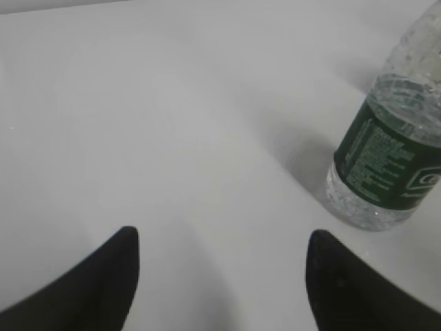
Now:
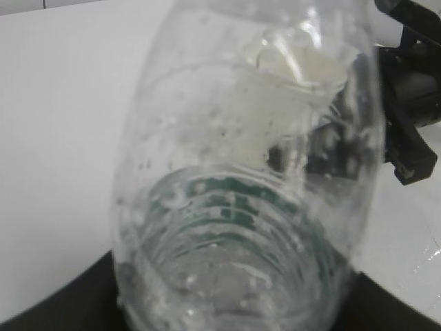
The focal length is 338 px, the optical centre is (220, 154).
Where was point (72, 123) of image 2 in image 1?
[281, 64]
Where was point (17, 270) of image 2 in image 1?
[262, 129]
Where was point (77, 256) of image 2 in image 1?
[292, 131]
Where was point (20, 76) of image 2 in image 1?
[247, 32]
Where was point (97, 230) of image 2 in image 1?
[301, 122]
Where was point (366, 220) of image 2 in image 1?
out of view
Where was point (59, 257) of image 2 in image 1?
[282, 129]
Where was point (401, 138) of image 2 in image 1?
out of view
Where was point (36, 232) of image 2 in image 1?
[269, 115]
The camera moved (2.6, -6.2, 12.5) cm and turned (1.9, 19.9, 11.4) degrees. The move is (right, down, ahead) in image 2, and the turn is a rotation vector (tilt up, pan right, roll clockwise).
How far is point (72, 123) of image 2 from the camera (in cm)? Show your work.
In image 1: (281, 64)
Lens distortion: small
Corrected for the turn = (281, 64) rotated by (-1.9, -19.9, -11.4) degrees = (145, 77)
Shift in x = 145 - 72 = 73 px
Pixels from centre = 145 - 220 = -75 px
Depth = (focal length * move right - pixels from centre * move ahead) / shift = (338 * 2.6 - (-75) * 12.5) / 73 = (878.8 - (-937.5)) / 73 = 1816.3 / 73 = 24.9 cm
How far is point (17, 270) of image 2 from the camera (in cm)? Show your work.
In image 1: (262, 129)
Lens distortion: small
Corrected for the turn = (262, 129) rotated by (-1.9, -19.9, -11.4) degrees = (139, 144)
Shift in y = 144 - 270 = -126 px
Pixels from centre = 144 - 154 = -10 px
Depth = (focal length * move down - pixels from centre * move ahead) / shift = (338 * (-6.2) - (-10) * 12.5) / (-126) = (-2095.6 - (-125)) / (-126) = -1970.6 / (-126) = 15.6 cm
